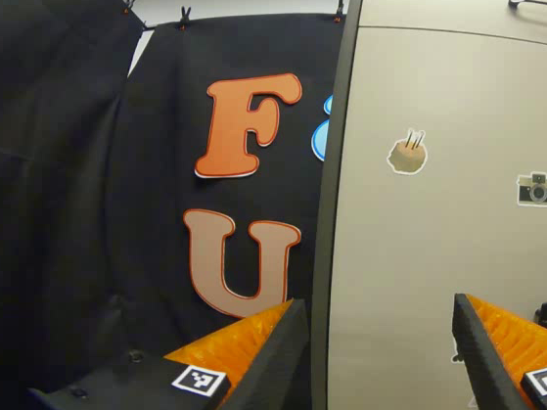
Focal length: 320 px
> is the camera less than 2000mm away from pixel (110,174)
yes
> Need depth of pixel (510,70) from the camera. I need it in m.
0.239m
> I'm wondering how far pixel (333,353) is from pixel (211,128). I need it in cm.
71.2cm
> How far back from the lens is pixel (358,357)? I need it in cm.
29.1cm
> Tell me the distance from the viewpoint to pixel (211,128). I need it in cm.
83.5cm
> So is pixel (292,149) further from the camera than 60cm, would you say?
yes
